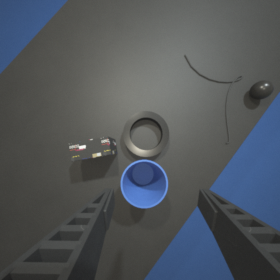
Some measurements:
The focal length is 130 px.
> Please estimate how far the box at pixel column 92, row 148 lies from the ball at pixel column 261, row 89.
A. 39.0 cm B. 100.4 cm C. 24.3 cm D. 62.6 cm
A.
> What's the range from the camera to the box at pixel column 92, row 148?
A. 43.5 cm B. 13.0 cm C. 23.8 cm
C.
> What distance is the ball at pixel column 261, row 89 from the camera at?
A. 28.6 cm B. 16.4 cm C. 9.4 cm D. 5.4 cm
A.
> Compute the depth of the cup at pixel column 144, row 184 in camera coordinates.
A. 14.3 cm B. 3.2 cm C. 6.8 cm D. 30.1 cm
D.
